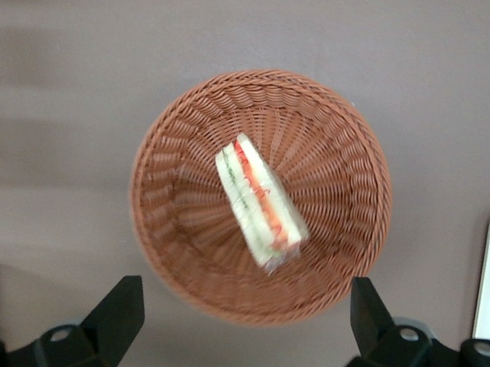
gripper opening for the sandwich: 5.4 cm.
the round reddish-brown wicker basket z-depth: 42.1 cm.
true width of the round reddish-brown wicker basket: 28.9 cm.
